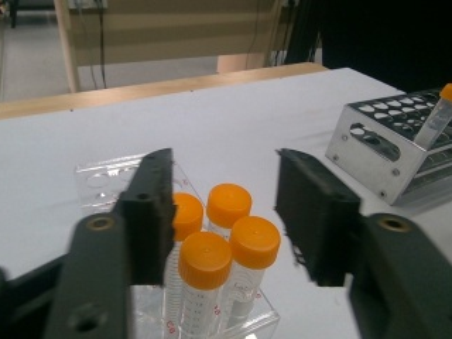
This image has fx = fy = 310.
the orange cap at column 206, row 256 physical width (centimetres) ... 1.9
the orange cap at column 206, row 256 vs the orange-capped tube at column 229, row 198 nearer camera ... orange cap
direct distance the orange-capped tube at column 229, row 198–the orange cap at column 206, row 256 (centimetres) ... 3.5
